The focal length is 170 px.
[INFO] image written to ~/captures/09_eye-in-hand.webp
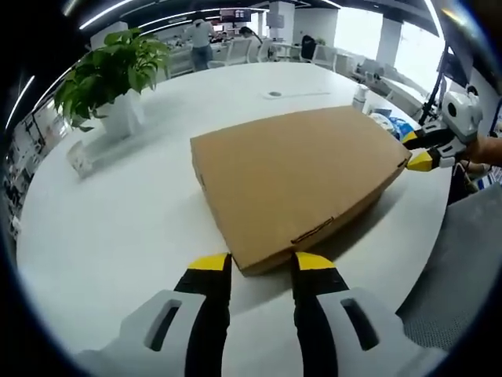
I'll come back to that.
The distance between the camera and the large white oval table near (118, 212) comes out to 21.4cm.
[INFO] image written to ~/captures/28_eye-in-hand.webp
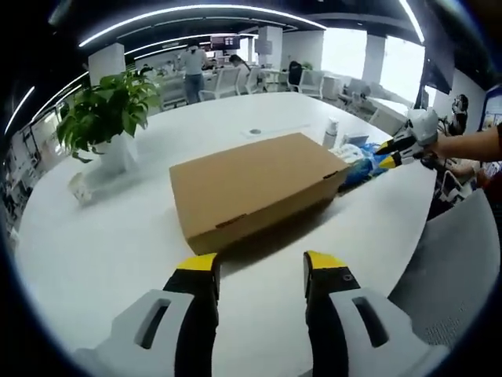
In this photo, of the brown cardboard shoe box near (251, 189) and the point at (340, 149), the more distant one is the point at (340, 149).
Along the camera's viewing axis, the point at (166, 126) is 65.3cm out.
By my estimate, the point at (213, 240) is 20.2cm from the camera.
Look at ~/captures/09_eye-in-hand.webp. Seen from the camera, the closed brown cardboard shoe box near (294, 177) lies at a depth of 15.0cm.
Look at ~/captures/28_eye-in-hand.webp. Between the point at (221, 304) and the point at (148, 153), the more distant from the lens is the point at (148, 153).
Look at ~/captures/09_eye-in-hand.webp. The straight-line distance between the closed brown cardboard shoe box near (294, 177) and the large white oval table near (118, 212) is 29.3cm.
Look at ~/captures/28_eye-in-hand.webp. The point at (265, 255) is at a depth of 25.2cm.
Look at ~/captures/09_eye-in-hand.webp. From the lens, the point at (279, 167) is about 15.7cm away.
